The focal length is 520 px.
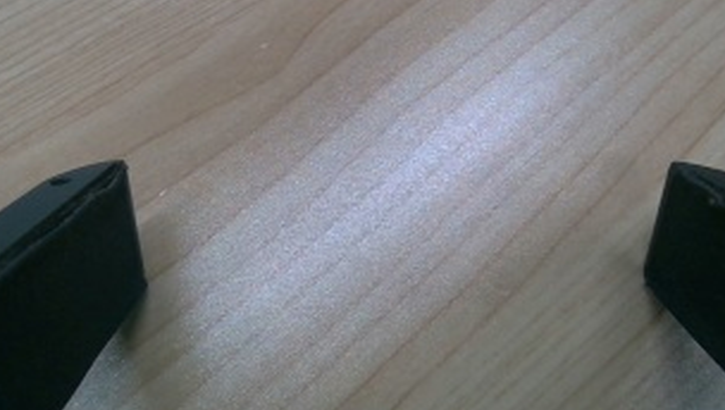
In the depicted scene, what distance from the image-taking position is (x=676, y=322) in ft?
0.311

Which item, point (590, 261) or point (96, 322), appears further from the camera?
point (590, 261)

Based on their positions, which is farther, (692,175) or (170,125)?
(170,125)

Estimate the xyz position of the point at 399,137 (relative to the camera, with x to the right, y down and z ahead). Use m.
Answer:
(0.008, -0.014, 0.107)

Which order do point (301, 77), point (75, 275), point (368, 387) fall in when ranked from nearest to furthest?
point (75, 275) < point (368, 387) < point (301, 77)

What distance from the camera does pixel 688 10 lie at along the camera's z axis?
4.74 inches

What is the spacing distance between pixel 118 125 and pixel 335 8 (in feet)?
0.180

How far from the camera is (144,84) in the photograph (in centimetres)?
11.1

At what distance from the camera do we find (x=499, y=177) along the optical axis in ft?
0.343

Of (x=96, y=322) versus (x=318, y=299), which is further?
(x=318, y=299)

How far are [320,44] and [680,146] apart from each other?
0.263 ft

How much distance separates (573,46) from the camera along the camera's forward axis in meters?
0.116

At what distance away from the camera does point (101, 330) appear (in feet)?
0.250

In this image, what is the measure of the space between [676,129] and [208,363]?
0.105 m

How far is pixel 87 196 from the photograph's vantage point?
0.073m

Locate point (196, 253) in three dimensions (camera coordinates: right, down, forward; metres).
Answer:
(-0.031, 0.009, 0.098)

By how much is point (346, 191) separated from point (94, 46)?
0.067 m

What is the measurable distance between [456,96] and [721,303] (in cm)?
6.1

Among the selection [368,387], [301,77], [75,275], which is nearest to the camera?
[75,275]

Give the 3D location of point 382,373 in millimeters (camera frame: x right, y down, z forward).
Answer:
(4, 29, 91)

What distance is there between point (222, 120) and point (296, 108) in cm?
1.6

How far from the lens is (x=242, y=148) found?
0.347 ft

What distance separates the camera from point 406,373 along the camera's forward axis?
0.298 feet
